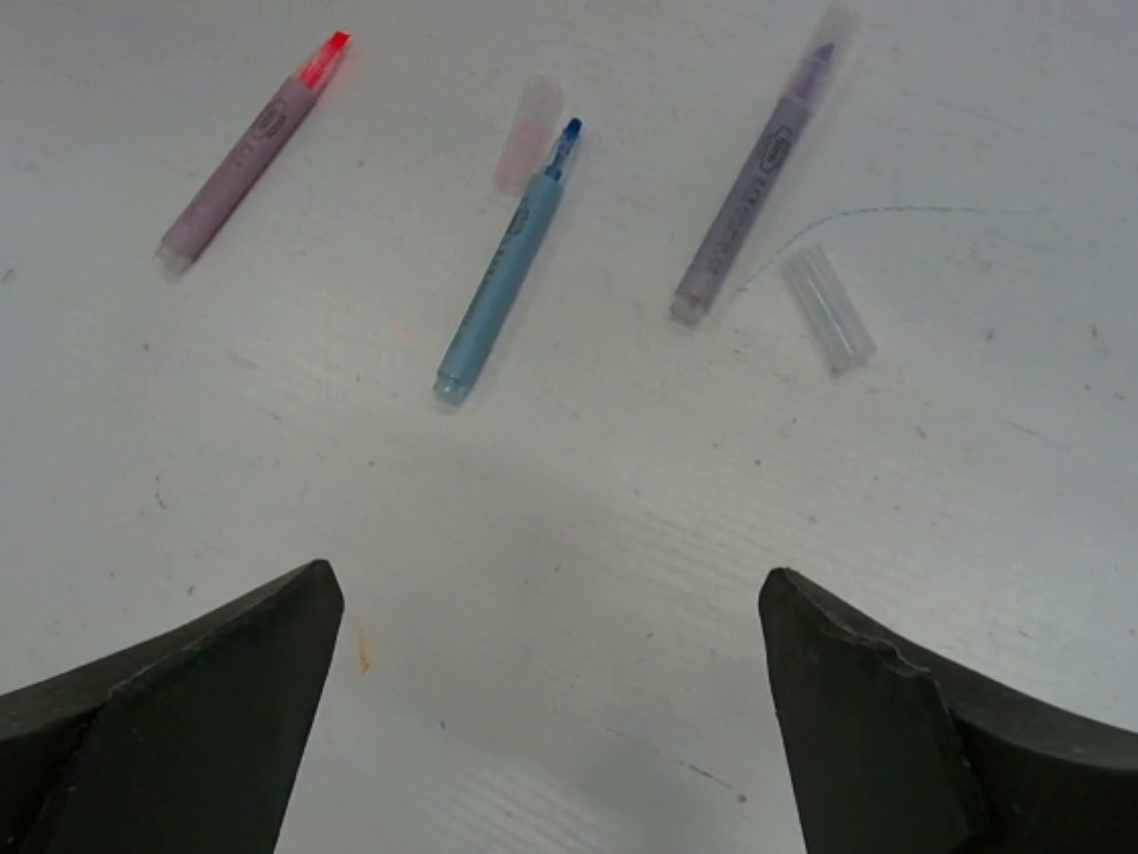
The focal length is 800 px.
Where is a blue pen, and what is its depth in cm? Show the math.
Pixel: (491, 303)
Edge pixels: (445, 400), (579, 123)
Size in the image = √((579 - 445)² + (400 - 123)²) = 308 px
Physical size ≈ 10.5 cm
Distance from the camera = focal length × physical size / size in the image = 800 × 10.5 / 308 = 27.3 cm
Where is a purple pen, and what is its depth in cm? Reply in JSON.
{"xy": [694, 295], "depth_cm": 24.9}
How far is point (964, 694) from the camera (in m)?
0.09
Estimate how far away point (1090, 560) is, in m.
0.23
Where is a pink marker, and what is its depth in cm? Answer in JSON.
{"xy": [289, 106], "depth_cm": 28.2}
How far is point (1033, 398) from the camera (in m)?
0.24
